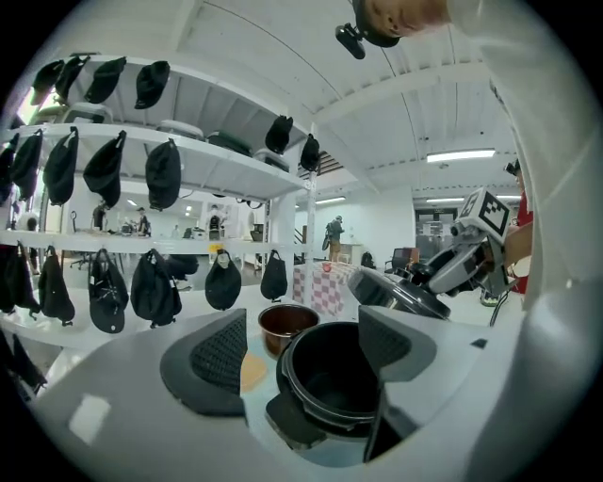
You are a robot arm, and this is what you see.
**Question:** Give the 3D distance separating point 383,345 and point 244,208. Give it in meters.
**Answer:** ~4.77 m

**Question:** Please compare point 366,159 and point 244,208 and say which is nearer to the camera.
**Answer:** point 366,159

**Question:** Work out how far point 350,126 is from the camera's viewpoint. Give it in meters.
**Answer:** ~1.92 m

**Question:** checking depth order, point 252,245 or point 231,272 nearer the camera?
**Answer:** point 231,272

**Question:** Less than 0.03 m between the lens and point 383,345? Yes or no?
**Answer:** no

